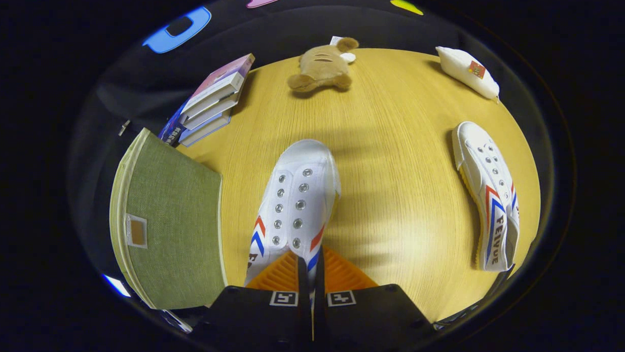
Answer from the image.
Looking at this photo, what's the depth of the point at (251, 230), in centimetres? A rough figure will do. I'd say 22 cm.
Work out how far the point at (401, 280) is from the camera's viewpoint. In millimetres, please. Around 135 mm.
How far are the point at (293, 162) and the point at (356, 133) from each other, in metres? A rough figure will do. I get 0.13 m.
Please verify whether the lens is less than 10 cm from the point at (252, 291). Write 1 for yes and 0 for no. 1
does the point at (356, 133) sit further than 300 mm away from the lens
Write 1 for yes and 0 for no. 0
